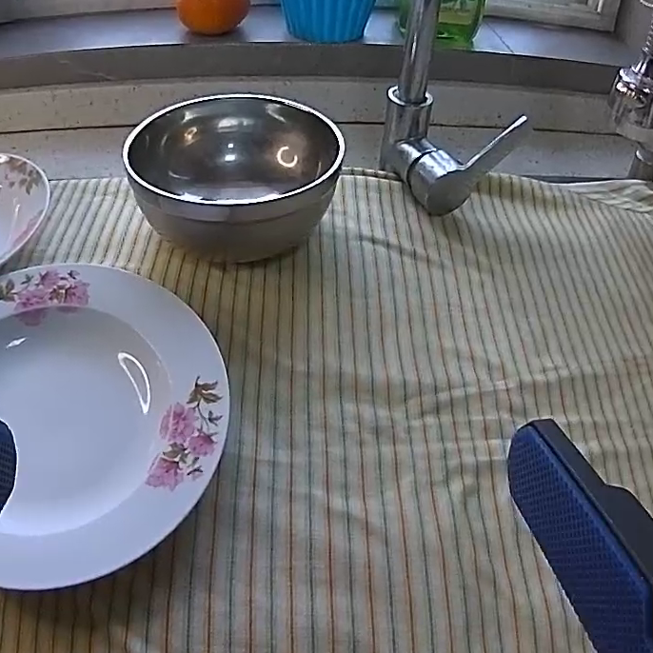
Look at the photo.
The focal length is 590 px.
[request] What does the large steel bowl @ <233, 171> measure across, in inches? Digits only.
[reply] 5.7
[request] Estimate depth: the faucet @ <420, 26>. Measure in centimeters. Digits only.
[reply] 39.1
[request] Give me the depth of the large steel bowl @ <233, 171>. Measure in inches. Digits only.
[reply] 16.7
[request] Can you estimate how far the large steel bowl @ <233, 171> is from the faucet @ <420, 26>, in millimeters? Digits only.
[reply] 174
